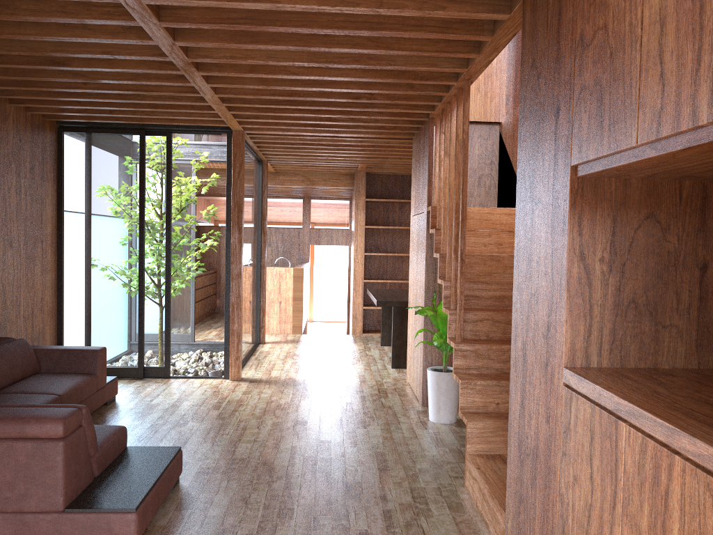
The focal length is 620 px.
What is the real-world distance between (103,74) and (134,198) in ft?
6.04

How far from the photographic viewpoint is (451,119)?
4133 mm

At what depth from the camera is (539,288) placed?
7.29ft

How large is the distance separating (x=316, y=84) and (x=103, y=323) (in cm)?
315

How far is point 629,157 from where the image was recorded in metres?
1.60

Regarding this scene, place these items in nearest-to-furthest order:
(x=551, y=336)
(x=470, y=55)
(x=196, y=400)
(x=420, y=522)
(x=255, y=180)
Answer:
(x=551, y=336)
(x=420, y=522)
(x=470, y=55)
(x=196, y=400)
(x=255, y=180)

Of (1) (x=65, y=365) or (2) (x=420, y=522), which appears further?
(1) (x=65, y=365)

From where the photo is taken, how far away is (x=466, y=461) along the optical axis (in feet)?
10.9

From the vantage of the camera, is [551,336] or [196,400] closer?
[551,336]

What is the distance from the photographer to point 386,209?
903cm

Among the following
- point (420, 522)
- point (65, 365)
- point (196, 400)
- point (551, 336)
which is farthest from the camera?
point (196, 400)

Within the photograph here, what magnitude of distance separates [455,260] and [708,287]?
204cm

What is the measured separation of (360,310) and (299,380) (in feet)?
9.72

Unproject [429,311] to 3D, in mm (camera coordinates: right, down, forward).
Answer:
(442, 282, 4352)

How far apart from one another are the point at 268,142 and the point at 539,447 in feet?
16.2

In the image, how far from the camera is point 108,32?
3.11 m

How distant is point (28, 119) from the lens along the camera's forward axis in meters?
5.02

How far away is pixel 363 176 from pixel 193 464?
5.68 m

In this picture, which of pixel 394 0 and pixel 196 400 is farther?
pixel 196 400

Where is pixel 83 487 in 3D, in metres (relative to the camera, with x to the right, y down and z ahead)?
(-1.24, 0.95, 2.71)

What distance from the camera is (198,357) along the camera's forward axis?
23.8 feet

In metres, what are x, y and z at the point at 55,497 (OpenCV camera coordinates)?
(-1.26, 0.92, 2.50)

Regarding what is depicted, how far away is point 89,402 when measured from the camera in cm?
435
